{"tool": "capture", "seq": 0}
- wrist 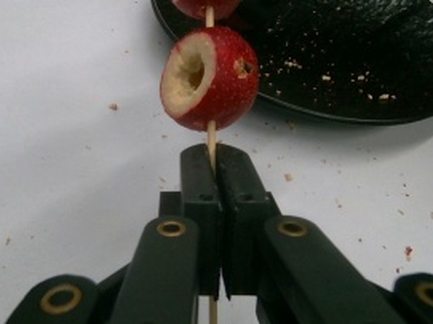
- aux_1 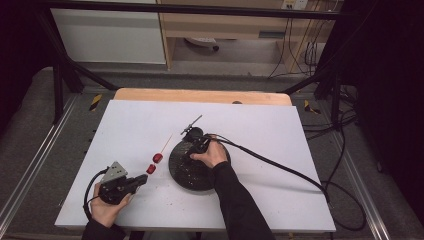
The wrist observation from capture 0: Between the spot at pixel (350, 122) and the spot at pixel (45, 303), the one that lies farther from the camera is the spot at pixel (350, 122).
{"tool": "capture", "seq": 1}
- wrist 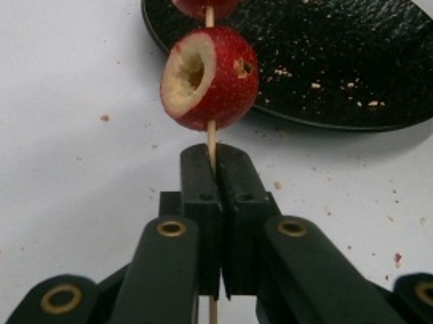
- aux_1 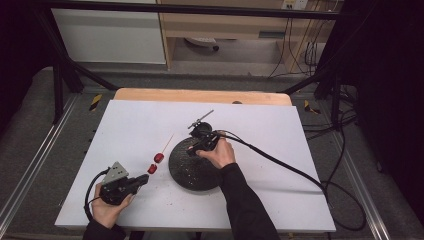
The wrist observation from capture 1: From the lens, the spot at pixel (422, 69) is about 0.23 meters away.
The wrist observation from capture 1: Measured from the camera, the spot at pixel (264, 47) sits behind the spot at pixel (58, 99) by 0.05 meters.
